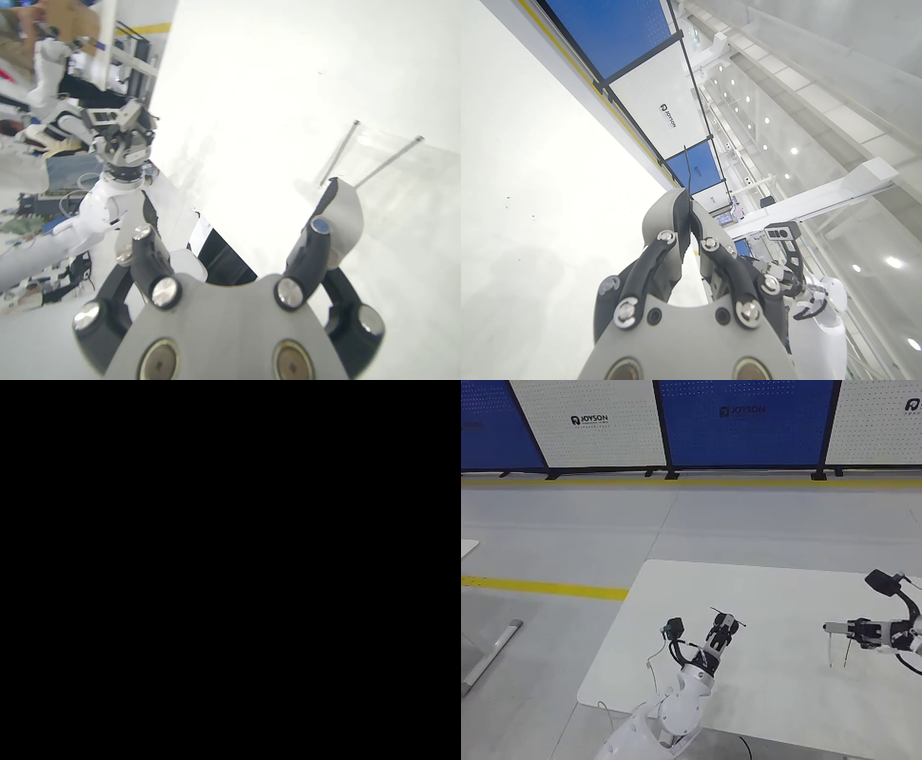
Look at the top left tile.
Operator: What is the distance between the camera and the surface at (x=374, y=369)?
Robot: About 20.3 centimetres
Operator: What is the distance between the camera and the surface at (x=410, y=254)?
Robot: About 19.3 centimetres
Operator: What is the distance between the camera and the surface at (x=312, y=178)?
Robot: About 26.2 centimetres
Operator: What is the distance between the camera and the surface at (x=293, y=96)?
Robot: About 28.4 centimetres
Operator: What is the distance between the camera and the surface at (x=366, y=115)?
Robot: About 22.3 centimetres
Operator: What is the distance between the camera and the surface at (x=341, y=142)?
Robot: About 24.0 centimetres
